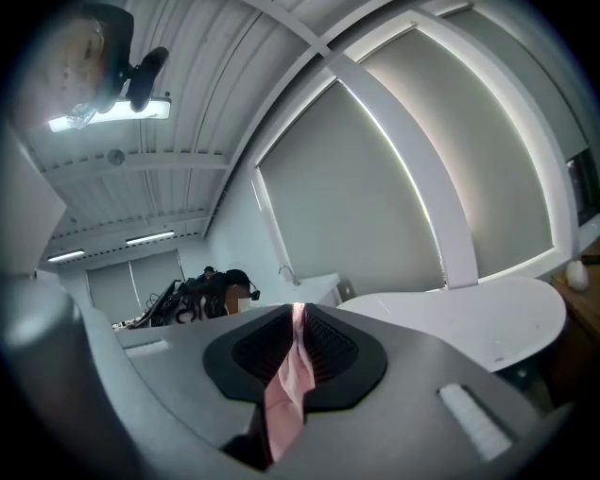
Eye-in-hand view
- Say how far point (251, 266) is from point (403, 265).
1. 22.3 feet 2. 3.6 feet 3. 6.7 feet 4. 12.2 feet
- 3
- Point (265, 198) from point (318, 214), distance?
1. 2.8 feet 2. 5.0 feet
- 1
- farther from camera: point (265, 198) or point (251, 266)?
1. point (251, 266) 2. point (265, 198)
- 1
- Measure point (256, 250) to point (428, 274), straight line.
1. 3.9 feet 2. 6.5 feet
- 2
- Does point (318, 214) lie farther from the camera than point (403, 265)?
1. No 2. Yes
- 2
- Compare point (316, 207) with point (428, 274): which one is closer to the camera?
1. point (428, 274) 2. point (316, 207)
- 1
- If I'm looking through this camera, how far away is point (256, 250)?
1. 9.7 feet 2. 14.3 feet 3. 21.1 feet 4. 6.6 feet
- 4
